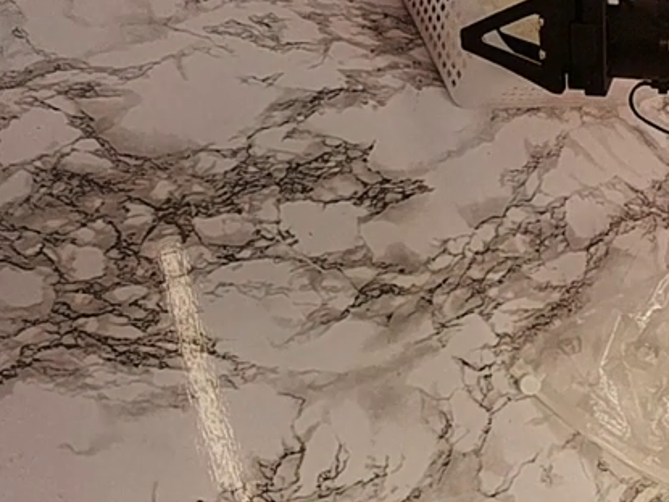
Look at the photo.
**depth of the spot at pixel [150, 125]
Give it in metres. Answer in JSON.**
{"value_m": 0.355}

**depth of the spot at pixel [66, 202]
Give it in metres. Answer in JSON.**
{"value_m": 0.315}

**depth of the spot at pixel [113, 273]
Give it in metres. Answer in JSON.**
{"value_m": 0.310}

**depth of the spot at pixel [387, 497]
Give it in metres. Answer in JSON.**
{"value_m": 0.312}

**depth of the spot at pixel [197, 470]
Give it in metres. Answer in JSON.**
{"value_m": 0.284}

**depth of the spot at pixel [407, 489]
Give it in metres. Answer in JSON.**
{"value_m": 0.318}

